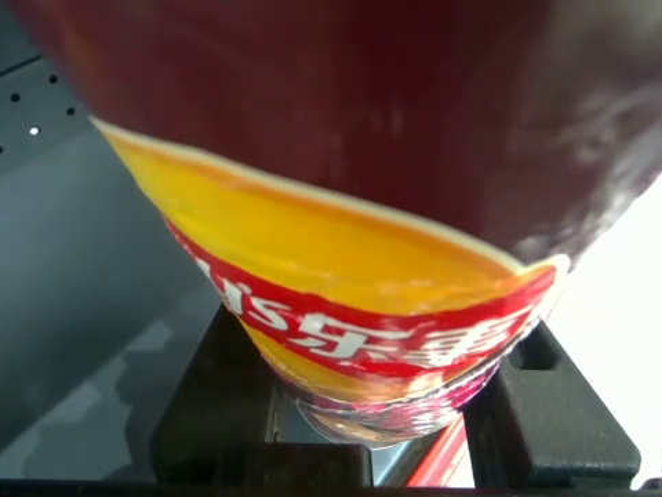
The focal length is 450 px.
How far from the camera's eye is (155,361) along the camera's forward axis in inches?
9.39

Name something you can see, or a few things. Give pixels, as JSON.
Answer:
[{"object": "can", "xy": [371, 276]}]

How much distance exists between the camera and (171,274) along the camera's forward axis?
26.5 cm

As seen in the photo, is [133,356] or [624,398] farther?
[624,398]

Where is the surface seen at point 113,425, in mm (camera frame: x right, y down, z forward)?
(-105, 86, 215)

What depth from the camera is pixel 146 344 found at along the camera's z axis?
242 mm

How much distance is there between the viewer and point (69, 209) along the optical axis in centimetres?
27.3

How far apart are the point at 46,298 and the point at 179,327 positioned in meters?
0.074

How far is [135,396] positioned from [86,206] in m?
0.123

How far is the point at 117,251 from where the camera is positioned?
265 millimetres

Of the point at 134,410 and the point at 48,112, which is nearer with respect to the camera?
the point at 134,410

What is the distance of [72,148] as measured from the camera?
0.293 meters

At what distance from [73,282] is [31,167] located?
0.289ft

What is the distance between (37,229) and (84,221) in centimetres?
2.6

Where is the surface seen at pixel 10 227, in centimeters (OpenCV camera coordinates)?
(-18.8, -1.2, 26.0)

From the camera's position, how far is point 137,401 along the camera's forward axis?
226 millimetres

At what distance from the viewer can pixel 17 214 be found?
0.869ft

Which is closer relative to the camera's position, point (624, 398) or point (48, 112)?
point (48, 112)
